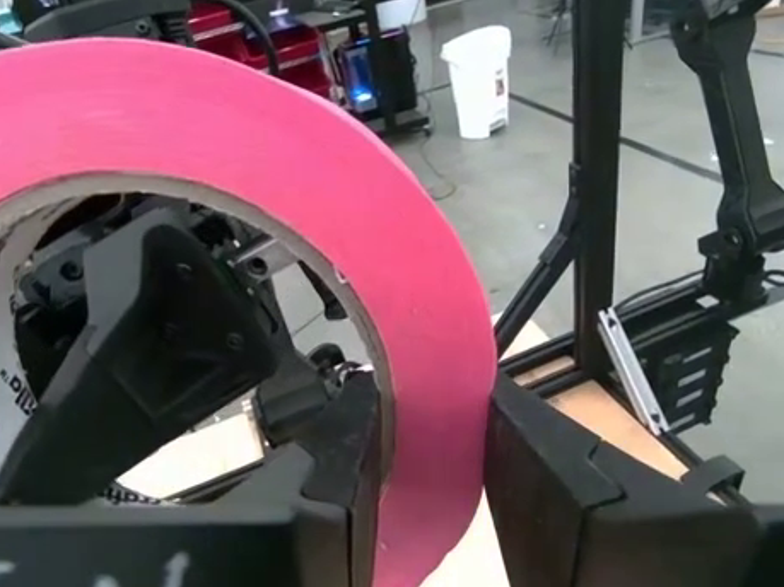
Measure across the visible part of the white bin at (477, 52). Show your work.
Actual span ≈ 37.8 cm
Opposite edges: (451, 82), (508, 82)
Span in the image = 508 − 451 = 57 px
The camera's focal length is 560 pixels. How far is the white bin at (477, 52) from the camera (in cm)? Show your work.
Distance from the camera = focal length × actual span / span in the image = 560 × 37.8 / 57 = 371.4 cm
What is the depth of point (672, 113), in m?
3.605
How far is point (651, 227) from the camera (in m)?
2.614
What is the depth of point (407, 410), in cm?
9.6
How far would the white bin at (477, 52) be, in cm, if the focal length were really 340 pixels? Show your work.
Distance from the camera = focal length × actual span / span in the image = 340 × 37.8 / 57 = 225.5 cm
